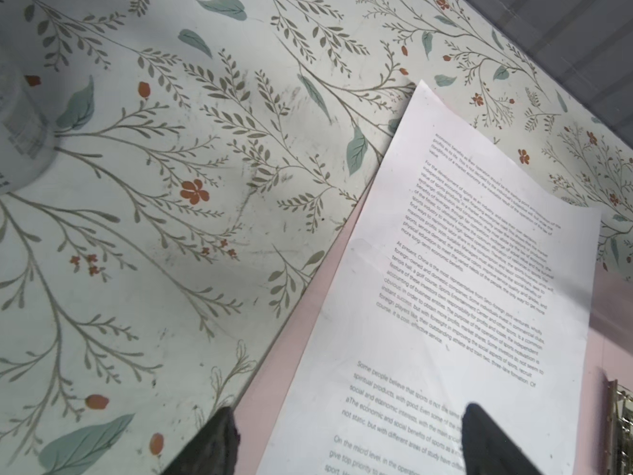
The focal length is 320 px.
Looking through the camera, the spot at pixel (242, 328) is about 177 millimetres away.
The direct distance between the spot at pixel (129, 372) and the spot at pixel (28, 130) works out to 106 millimetres.
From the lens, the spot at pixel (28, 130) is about 148 millimetres away.
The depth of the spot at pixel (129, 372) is 156 millimetres.
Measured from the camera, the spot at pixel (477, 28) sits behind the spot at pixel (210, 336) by 169 millimetres.
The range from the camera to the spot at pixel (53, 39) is 190 millimetres.
